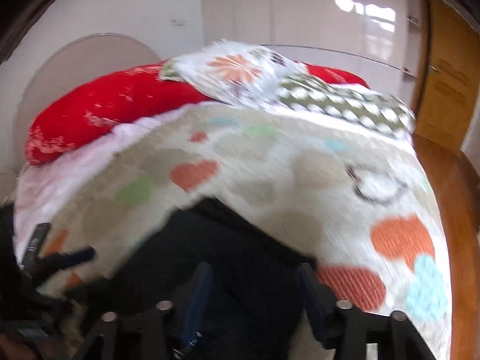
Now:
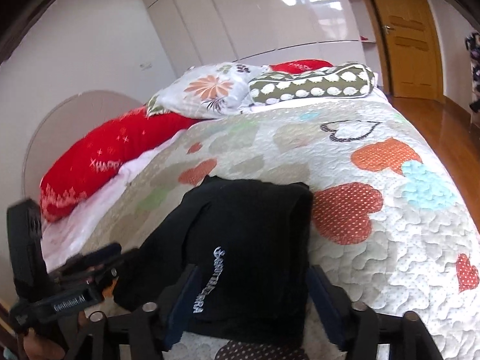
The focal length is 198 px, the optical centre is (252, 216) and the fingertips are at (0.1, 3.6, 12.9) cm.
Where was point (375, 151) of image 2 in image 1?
[396, 229]
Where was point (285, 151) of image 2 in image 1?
[301, 187]
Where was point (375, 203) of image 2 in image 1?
[376, 300]
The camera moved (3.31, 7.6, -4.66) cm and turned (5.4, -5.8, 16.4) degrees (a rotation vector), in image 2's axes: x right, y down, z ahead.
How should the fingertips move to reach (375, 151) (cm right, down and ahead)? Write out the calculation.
Same point in image 1: (396, 229)
Lens distortion: too large to triangulate
Estimated depth ≈ 24.2 cm
Right of the camera ≈ 18.4 cm
Down from the camera ≈ -9.7 cm
From the fingertips = (right, down, depth) - fingertips = (18.4, -9.7, 24.2) - (0.1, 3.6, 12.9) = (18.3, -13.3, 11.3) cm
Is that point where the fingertips would close? no
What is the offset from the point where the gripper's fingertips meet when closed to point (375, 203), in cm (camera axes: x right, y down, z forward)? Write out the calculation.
Same point in image 1: (376, 300)
Lens distortion: too large to triangulate
Estimated depth ≈ 19.3 cm
Right of the camera ≈ 14.0 cm
Down from the camera ≈ -1.4 cm
From the fingertips = (right, down, depth) - fingertips = (14.0, -1.4, 19.3) - (0.1, 3.6, 12.9) = (13.9, -5.0, 6.4) cm
Is that point where the fingertips would close? no
